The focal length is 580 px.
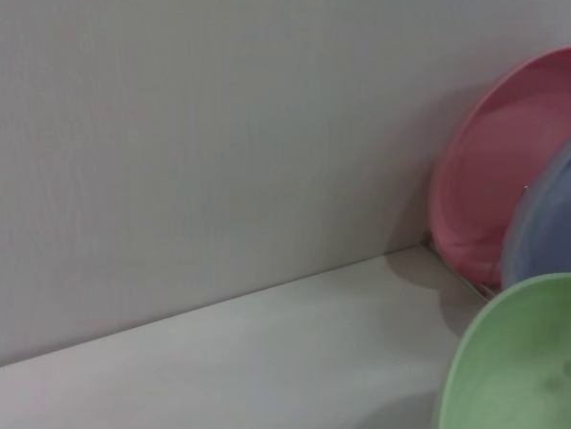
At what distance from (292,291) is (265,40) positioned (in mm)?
216

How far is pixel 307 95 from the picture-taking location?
1.282 ft

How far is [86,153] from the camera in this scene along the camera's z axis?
35.4 centimetres

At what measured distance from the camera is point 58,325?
42.7cm

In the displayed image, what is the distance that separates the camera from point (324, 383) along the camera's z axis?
0.41 metres

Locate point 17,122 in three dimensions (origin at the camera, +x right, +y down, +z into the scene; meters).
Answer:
(-0.148, -0.051, 0.327)

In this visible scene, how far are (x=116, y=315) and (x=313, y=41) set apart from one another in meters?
0.25

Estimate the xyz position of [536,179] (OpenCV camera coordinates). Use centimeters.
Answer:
(15.3, -2.1, 36.1)

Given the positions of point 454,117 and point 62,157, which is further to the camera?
point 454,117

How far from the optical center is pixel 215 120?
0.37m

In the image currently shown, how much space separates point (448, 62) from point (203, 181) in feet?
0.64

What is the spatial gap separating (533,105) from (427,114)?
8.0cm

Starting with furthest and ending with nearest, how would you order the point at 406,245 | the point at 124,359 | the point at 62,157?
1. the point at 406,245
2. the point at 124,359
3. the point at 62,157

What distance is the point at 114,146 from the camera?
358 millimetres

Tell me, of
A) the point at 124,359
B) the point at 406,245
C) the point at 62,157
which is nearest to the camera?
the point at 62,157

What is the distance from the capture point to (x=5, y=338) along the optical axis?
1.363ft

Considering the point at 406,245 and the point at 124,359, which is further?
the point at 406,245

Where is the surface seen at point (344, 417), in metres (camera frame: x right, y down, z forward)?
(0.039, 0.134, 0.390)

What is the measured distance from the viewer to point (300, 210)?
452 millimetres

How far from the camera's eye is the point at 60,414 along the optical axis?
396mm

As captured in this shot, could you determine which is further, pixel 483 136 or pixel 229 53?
pixel 483 136

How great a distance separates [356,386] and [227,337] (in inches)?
4.08

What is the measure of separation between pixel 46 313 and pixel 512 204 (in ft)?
1.20
